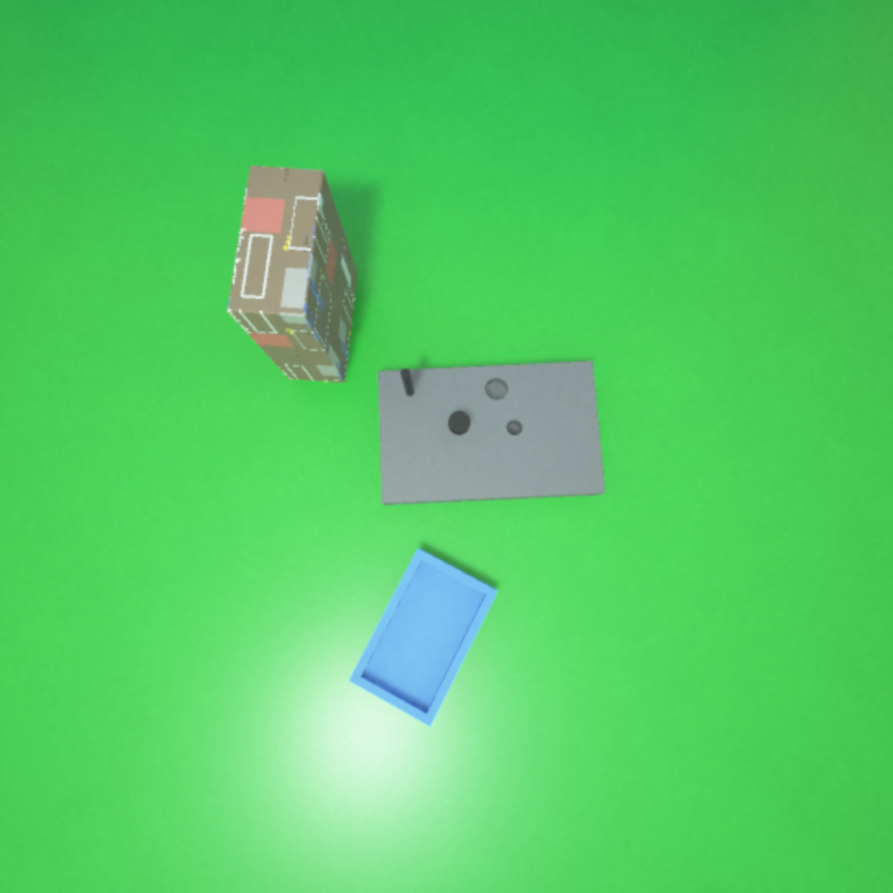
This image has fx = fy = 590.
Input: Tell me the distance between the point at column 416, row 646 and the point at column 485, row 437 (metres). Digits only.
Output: 0.133
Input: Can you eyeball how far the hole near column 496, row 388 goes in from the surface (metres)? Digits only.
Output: 0.009
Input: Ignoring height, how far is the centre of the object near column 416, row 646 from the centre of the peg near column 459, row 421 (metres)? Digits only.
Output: 0.129
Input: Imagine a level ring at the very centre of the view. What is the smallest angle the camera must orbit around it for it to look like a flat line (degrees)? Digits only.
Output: 79
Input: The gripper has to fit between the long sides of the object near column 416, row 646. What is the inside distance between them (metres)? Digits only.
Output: 0.044
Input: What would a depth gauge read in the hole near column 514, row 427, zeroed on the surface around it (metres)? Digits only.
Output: 0.012
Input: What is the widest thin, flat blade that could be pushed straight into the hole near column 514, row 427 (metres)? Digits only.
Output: 0.010
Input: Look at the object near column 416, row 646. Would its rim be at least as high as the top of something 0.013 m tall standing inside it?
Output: no
